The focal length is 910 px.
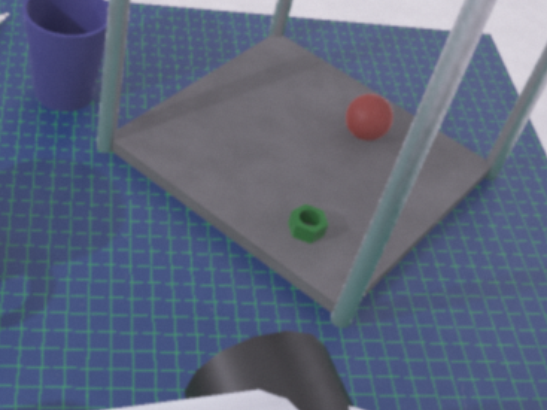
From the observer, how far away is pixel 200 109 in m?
0.777

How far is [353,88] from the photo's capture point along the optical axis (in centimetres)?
84.0

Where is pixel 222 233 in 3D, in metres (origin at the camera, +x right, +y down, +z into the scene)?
(-0.039, 0.022, 0.698)

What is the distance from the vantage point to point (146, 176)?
0.723m

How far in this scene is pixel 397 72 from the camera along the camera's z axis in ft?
2.926

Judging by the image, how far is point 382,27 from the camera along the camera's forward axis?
37.05 inches

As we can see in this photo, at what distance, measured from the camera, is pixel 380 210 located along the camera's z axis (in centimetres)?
57.6

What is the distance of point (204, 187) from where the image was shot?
0.712 metres

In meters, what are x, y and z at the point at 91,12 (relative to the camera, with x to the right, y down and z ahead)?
(-0.151, -0.159, 0.747)

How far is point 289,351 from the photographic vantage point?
483 mm

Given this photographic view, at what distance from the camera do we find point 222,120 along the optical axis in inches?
30.44

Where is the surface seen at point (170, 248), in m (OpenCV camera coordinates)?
(-0.077, 0.032, 0.676)
